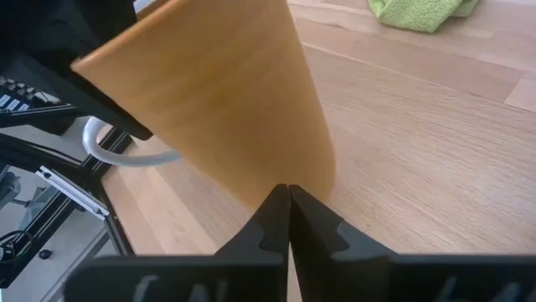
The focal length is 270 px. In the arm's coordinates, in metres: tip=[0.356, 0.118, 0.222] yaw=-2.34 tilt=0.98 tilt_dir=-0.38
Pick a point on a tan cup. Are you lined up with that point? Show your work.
Tan cup: at (202, 70)
Spot straight below the gripper: (389, 263)
Gap right in the image ≈ -0.014 m
Gap up in the image ≈ 0.037 m
Image right, in the arm's axes = (cos(yaw), sin(yaw)) = (cos(-2.34), sin(-2.34)) = (-0.696, -0.718)
Image up, in the arm's axes = (-sin(yaw), cos(yaw)) = (0.718, -0.696)
Move = gap right * image right + gap up * image up = -0.014 * (-0.696, -0.718) + 0.037 * (0.718, -0.696) = (0.036, -0.016) m
Goal = tip + move = (0.356, 0.118) + (0.036, -0.016) = (0.392, 0.102) m
Distance to move = sqrt(0.036^2 + (-0.016)^2) = 0.039 m
Lined up (within 0.02 m)? 0.039 >= 0.02, so no
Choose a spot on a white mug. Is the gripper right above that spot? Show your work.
White mug: at (106, 156)
Spot straight below the gripper: (389, 263)
Gap right in the image ≈ -0.150 m
Gap up in the image ≈ 0.058 m
Image right, in the arm's axes = (cos(yaw), sin(yaw)) = (cos(-2.34), sin(-2.34)) = (-0.696, -0.718)
Image up, in the arm's axes = (-sin(yaw), cos(yaw)) = (0.718, -0.696)
Move = gap right * image right + gap up * image up = -0.150 * (-0.696, -0.718) + 0.058 * (0.718, -0.696) = (0.146, 0.067) m
Goal = tip + move = (0.356, 0.118) + (0.146, 0.067) = (0.502, 0.185) m
Distance to move = sqrt(0.146^2 + 0.067^2) = 0.161 m
Lined up (within 0.02 m)? 0.161 >= 0.02, so no
